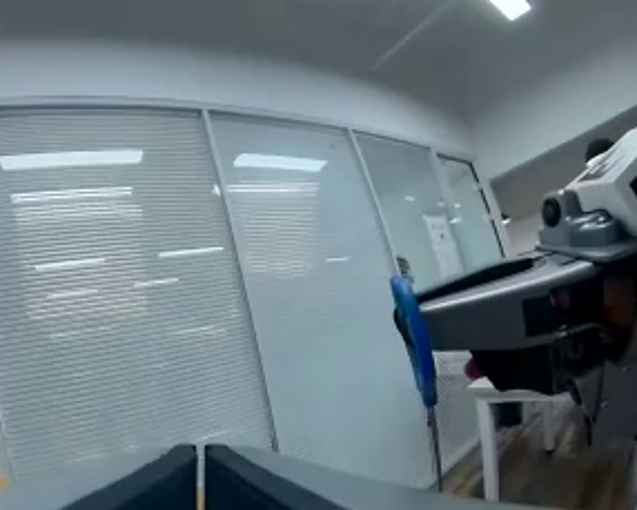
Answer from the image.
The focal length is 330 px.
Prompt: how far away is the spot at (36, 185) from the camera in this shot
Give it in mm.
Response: 968 mm

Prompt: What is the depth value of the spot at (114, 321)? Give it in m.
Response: 1.038 m

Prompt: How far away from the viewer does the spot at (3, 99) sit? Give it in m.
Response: 0.924 m

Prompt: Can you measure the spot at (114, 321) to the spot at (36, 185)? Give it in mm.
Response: 629 mm

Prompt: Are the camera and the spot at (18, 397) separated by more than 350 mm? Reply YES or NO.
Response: YES

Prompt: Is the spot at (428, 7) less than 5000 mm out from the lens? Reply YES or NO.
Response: YES

